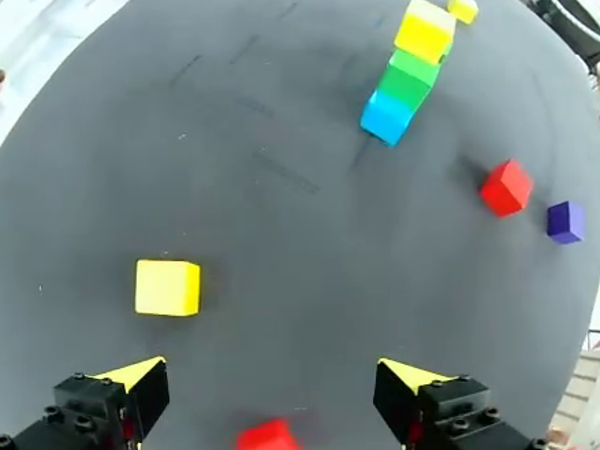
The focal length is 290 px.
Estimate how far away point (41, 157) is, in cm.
19.6
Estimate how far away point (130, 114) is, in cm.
19.6
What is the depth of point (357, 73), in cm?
19.5
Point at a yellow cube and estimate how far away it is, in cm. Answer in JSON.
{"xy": [167, 285], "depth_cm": 14.9}
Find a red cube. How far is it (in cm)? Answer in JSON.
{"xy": [267, 449], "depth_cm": 13.6}
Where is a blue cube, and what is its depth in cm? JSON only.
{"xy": [386, 118], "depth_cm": 16.5}
